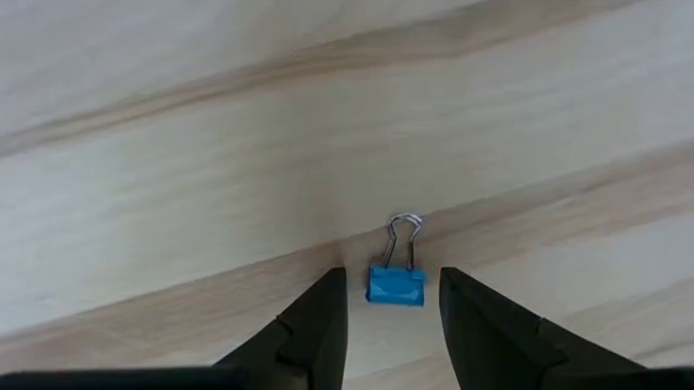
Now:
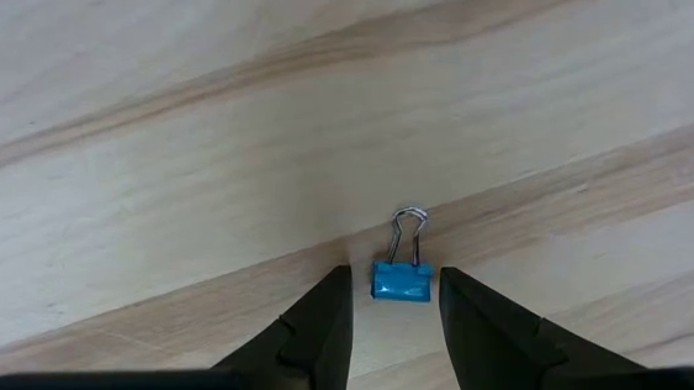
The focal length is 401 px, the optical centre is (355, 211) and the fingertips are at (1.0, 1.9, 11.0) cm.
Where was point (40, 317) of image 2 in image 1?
[29, 311]
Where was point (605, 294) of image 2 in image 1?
[589, 305]
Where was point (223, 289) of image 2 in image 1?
[216, 288]
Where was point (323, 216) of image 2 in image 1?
[319, 219]
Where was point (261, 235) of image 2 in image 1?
[258, 235]
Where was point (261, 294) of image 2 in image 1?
[255, 294]
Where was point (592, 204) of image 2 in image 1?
[579, 216]
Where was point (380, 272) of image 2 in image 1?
[376, 276]
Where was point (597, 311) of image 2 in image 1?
[580, 321]
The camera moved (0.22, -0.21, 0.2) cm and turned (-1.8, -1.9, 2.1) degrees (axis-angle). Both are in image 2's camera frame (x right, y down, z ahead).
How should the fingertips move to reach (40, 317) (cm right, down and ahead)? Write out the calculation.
In image 1: (29, 311)
Lens distortion: small
With the camera's turn undone = (29, 311) rotated by (1.8, 1.9, -2.1) degrees = (56, 307)
Parallax in x = 56 - 40 = 16 px
Pixels from centre = 56 - 355 = -299 px
Depth = (focal length * move right - pixels from centre * move ahead) / parallax = (401 * 0.22 - (-299) * 0.2) / 16 = (88.22 - (-59.8)) / 16 = 148.02 / 16 = 9.3 cm
Right of the camera = (x - centre x) * depth / focal length = (40 - 355) * 9.3 / 401 = -7.3 cm
Down from the camera = (y - centre y) * depth / focal length = (317 - 211) * 9.3 / 401 = 2.5 cm
From the fingertips = (right, down, depth) - fingertips = (-7.3, 2.5, 9.3) - (1.0, 1.9, 11.0) = (-8.3, 0.6, -1.7) cm
Between the fingers? no
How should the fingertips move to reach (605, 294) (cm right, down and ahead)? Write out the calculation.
In image 1: (589, 305)
Lens distortion: small
With the camera's turn undone = (589, 305) rotated by (1.8, 1.9, -2.1) degrees = (609, 285)
Parallax in y = 285 - 294 = -9 px, too small to triangulate
Depth ~ 10.8 cm
Right of the camera = (x - centre x) * depth / focal length = (605 - 355) * 10.8 / 401 = 6.7 cm
Down from the camera = (y - centre y) * depth / focal length = (294 - 211) * 10.8 / 401 = 2.2 cm
From the fingertips = (right, down, depth) - fingertips = (6.7, 2.2, 10.8) - (1.0, 1.9, 11.0) = (5.7, 0.3, -0.2) cm
Between the fingers? no
